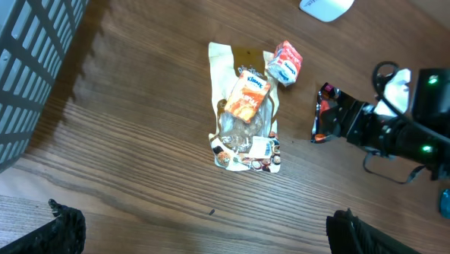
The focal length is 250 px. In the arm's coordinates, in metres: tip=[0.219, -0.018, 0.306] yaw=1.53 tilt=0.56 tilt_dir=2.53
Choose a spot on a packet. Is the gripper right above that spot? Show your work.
Packet: pixel (245, 143)
Going straight down, the gripper lands at: (143, 158)
Gap right in the picture ≈ 0.172 m
Gap up in the picture ≈ 0.027 m
Picture right, in the arm's axes = (cos(yaw), sin(yaw)) = (cos(1.53), sin(1.53)) = (0.041, 0.999)
Picture up, in the arm's axes = (-sin(yaw), cos(yaw)) = (-0.999, 0.041)
Move = gap right × picture right + gap up × picture up = 0.172 × (0.041, 0.999) + 0.027 × (-0.999, 0.041) = (-0.020, 0.173) m
Goal = tip + move = (0.219, -0.018) + (-0.020, 0.173) = (0.199, 0.155) m
Length of the move = √((-0.020)² + 0.173²) = 0.174 m
Lined up (within 0.02 m)? 0.174 ≥ 0.02, so no
